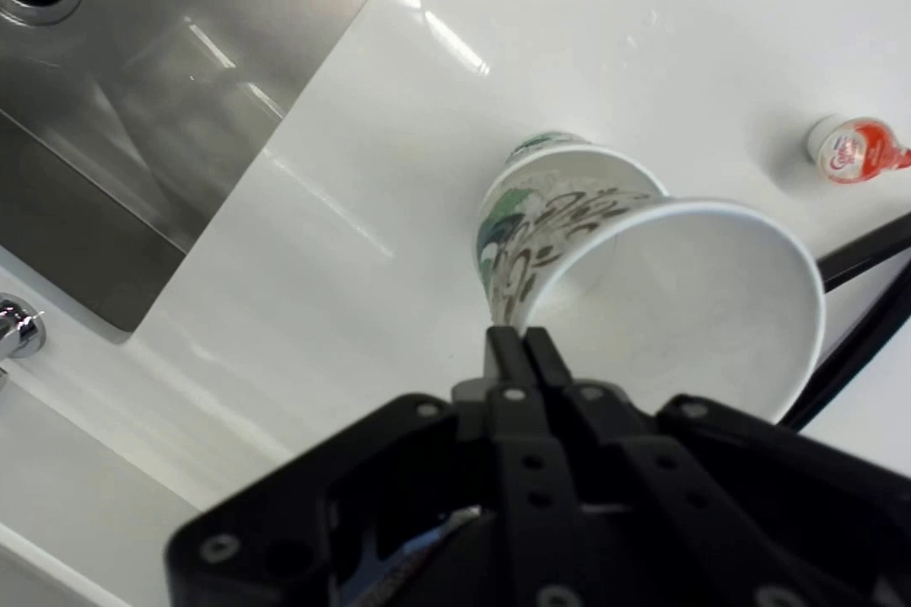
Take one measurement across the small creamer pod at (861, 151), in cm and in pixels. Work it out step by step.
Physical size ≈ 3.3 cm
Edges: (861, 117), (861, 181)
Apparent size = 181 - 117 = 64 px
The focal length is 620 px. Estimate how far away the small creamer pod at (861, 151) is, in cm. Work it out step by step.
Distance from the camera = focal length · physical size / apparent size = 620 · 3.3 / 64 = 32.0 cm
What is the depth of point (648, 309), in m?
0.251
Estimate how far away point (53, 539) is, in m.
0.442
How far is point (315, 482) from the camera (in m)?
0.099
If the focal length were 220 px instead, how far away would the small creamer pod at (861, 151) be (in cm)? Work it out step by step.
Distance from the camera = focal length · physical size / apparent size = 220 · 3.3 / 64 = 11.3 cm
